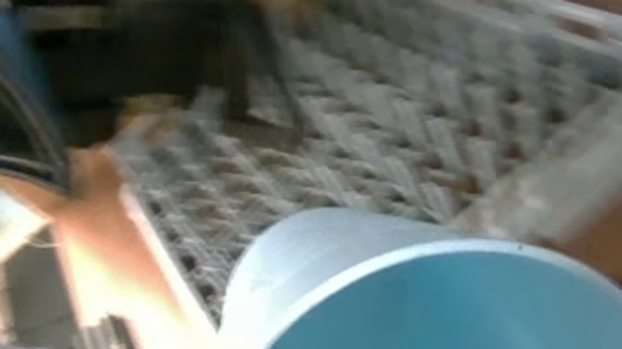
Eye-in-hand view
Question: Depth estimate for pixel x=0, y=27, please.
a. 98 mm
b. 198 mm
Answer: b. 198 mm

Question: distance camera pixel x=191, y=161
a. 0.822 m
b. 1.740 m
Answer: a. 0.822 m

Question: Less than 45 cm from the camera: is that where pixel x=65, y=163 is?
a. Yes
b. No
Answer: a. Yes

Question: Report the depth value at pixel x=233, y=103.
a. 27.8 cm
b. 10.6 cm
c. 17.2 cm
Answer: a. 27.8 cm

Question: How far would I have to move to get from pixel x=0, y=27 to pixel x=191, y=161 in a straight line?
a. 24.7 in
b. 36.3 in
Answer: a. 24.7 in

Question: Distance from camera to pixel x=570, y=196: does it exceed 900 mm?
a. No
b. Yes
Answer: a. No

